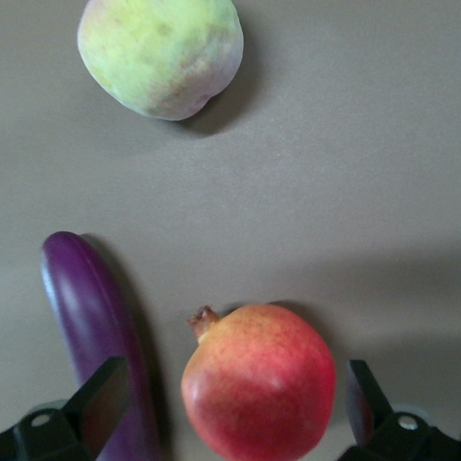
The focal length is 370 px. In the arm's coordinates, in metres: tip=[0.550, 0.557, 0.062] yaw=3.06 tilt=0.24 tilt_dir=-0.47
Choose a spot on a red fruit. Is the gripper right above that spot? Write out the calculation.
Red fruit: at (258, 378)
Going straight down, the gripper lands at: (241, 366)
Offset right in the picture ≈ 0.008 m
Offset up in the picture ≈ -0.005 m
Picture right, in the arm's axes = (cos(yaw), sin(yaw)) = (cos(3.06), sin(3.06)) = (-0.997, 0.082)
Picture up, in the arm's axes = (-sin(yaw), cos(yaw)) = (-0.082, -0.997)
Move = offset right × picture right + offset up × picture up = 0.008 × (-0.997, 0.082) + (-0.005) × (-0.082, -0.997) = (-0.008, 0.006) m
Target = tip + move = (0.550, 0.557) + (-0.008, 0.006) = (0.542, 0.563) m
Distance to move = √((-0.008)² + 0.006²) = 0.010 m
Lined up (within 0.02 m)? 0.010 < 0.02, so yes
